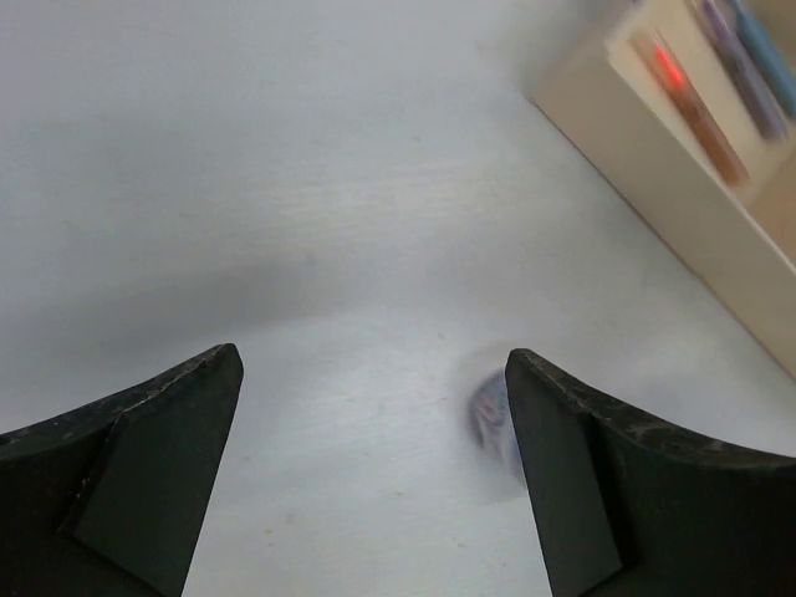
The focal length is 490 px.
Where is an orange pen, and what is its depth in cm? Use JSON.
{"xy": [653, 50], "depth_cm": 29.7}
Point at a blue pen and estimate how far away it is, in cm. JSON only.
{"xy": [753, 34], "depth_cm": 30.3}
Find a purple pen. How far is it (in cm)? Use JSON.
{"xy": [750, 83], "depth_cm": 30.7}
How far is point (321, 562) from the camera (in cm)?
28.9
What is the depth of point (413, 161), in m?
0.278
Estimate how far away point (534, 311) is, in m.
0.303
